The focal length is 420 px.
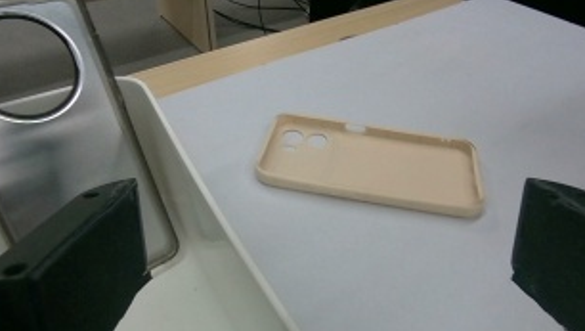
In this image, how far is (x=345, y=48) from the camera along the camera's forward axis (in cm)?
48.1

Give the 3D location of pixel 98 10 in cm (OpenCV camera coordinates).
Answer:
(-103.3, -82.6, 221.1)

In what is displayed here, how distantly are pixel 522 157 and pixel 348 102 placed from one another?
0.158 m

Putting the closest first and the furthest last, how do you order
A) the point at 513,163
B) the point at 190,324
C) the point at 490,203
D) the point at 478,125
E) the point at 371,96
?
1. the point at 190,324
2. the point at 490,203
3. the point at 513,163
4. the point at 478,125
5. the point at 371,96

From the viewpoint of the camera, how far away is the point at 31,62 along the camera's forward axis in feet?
5.981

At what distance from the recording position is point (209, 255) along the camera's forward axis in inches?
8.33

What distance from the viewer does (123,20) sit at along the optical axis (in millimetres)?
2137

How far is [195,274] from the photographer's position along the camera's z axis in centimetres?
25.0

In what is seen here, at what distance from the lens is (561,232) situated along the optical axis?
0.264 feet

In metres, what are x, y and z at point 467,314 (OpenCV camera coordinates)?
(0.100, 0.086, 0.236)

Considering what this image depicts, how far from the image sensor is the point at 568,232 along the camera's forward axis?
78mm

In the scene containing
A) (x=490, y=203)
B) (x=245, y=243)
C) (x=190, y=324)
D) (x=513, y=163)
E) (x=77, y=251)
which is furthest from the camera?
(x=513, y=163)

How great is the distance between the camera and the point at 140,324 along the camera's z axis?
0.227m

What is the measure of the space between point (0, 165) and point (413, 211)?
0.250 m

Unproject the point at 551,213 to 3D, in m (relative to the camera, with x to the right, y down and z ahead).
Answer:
(0.052, 0.010, 0.083)

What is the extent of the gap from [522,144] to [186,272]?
0.294m

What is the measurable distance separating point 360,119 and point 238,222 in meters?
0.157

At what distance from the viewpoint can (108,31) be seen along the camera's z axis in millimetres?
2035

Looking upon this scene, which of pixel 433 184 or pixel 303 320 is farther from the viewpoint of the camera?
pixel 433 184

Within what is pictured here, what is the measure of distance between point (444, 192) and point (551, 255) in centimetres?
23.4

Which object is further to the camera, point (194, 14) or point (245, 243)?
point (194, 14)

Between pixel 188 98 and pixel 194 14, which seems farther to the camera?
pixel 194 14

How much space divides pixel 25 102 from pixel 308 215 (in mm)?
182
